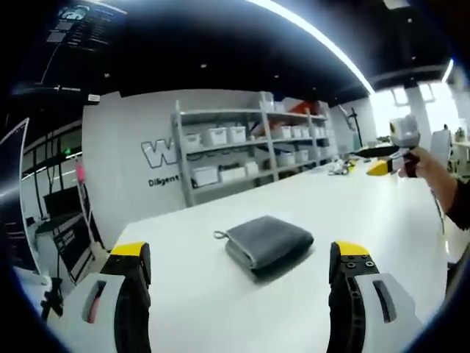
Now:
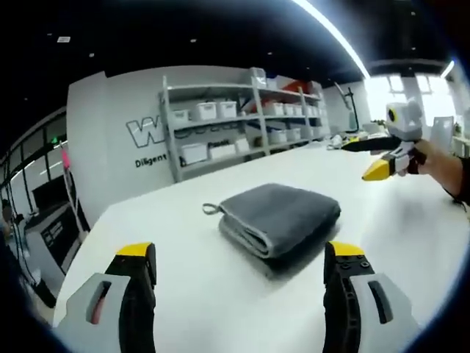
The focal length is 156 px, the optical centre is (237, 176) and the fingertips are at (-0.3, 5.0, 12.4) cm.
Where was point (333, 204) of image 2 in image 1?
[304, 234]
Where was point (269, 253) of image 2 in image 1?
[253, 266]
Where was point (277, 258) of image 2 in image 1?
[259, 269]
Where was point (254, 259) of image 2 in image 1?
[247, 271]
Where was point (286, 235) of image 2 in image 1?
[266, 254]
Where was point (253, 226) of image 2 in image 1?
[246, 248]
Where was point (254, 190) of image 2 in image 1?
[253, 221]
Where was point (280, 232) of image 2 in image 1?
[262, 252]
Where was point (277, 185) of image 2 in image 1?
[270, 218]
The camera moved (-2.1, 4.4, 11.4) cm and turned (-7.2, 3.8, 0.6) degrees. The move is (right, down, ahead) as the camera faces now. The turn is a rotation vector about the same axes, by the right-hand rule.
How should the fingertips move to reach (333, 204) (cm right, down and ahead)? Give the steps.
In image 1: (304, 234)
Lens distortion: too large to triangulate
Depth by eye ≈ 20.8 cm
Right of the camera ≈ 14.9 cm
Down from the camera ≈ 4.4 cm
From the fingertips = (right, down, depth) - fingertips = (14.9, 4.4, 20.8) - (-0.3, 5.0, 12.4) = (15.2, -0.6, 8.4) cm
Between the fingers? no
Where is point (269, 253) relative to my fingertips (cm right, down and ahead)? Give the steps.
In image 1: (253, 266)
Lens distortion: large, but it has little effect on this depth
Without the rotation = (253, 266) rotated by (7.2, -3.8, -0.6) degrees = (243, 241)
Parallax in x = 243 - 269 = -26 px
Pixels from centre = 243 - 237 = 6 px
Depth = (focal length × move right - pixels from centre × move ahead) / parallax = (156 × (-2.1) - 6 × 11.4) / (-26) = (-327.6 - 68.4) / (-26) = -396 / (-26) = 15.2 cm
Right of the camera ≈ 3.5 cm
Down from the camera ≈ 8.4 cm
From the fingertips = (right, down, depth) - fingertips = (3.5, 8.4, 15.2) - (-0.3, 5.0, 12.4) = (3.8, 3.4, 2.8) cm
Between the fingers? no
